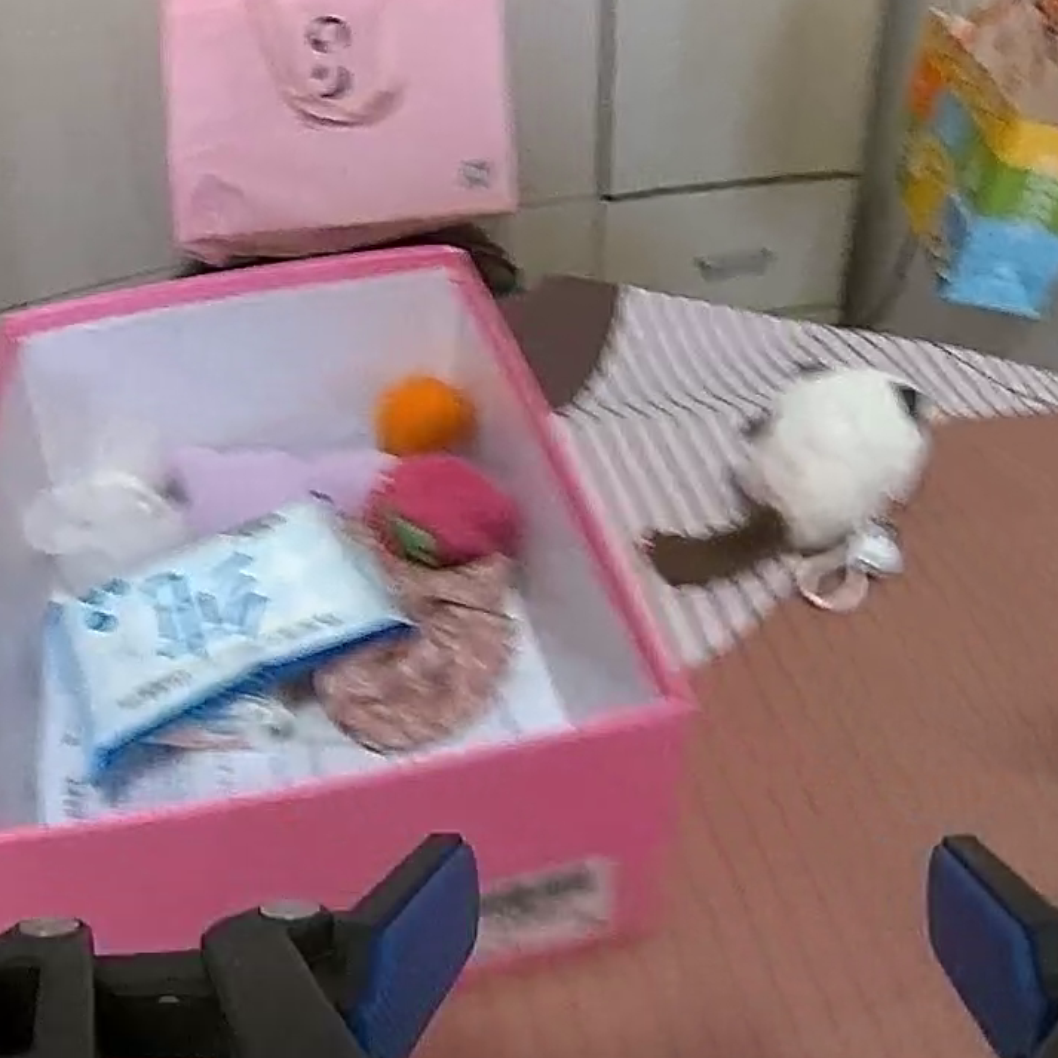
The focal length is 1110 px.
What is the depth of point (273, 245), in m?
0.931
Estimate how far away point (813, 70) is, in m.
1.198
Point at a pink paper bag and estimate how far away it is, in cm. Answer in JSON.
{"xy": [337, 107], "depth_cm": 89.1}
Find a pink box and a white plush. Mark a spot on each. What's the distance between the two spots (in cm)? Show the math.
Pink box: at (279, 355), depth ≈ 45.6 cm
White plush: at (840, 448), depth ≈ 46.2 cm
Difference in the image plane ≈ 24.7 cm
Depth difference = 46.2 − 45.6 = 0.6 cm
Distance = √(difference in the image plane² + depth difference²) = √(24.7² + 0.6²) = 24.7 cm
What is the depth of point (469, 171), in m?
0.946
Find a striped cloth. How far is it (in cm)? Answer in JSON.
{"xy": [675, 389], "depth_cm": 62.6}
